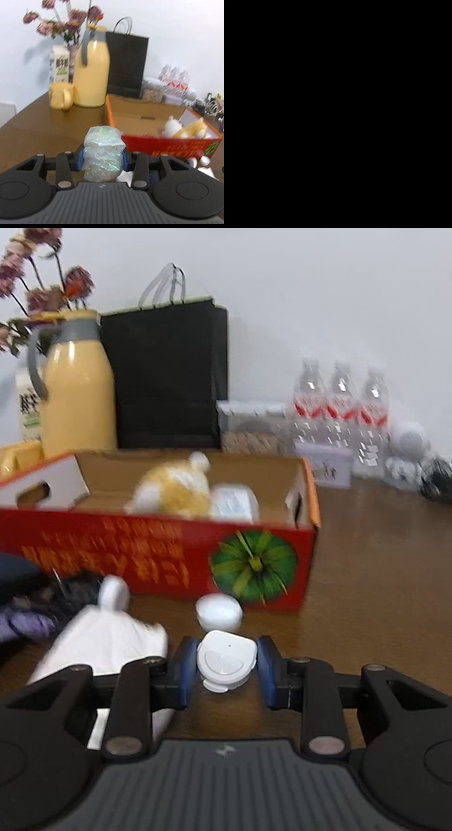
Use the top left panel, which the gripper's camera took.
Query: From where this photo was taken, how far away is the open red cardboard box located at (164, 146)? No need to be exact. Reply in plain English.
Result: Somewhere near 24 cm.
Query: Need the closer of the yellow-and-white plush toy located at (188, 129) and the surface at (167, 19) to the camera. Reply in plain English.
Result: Going with the yellow-and-white plush toy located at (188, 129).
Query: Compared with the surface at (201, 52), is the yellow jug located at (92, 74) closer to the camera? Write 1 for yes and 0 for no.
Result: 1
